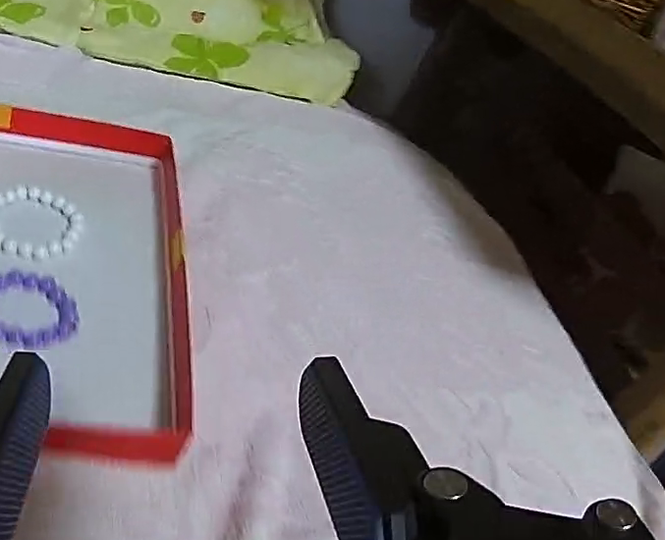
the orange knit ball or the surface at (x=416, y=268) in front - No orange knit ball in view.
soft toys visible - Nope.
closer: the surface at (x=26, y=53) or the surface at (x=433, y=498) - The surface at (x=433, y=498).
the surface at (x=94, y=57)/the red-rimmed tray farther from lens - The surface at (x=94, y=57).
